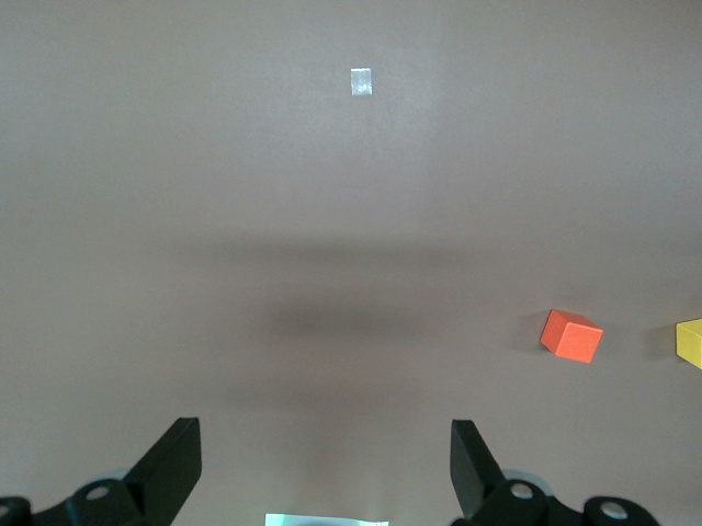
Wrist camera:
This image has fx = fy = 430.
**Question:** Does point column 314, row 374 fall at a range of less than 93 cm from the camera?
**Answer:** Yes

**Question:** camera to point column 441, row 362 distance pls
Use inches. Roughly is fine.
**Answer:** The depth is 24 in.

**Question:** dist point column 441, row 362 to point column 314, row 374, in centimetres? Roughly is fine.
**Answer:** 18 cm or so.

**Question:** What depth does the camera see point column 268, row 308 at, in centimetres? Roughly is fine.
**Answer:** Close to 58 cm.

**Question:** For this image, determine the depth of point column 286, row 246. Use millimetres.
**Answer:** Approximately 559 mm.

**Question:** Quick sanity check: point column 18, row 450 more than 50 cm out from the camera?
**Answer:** Yes

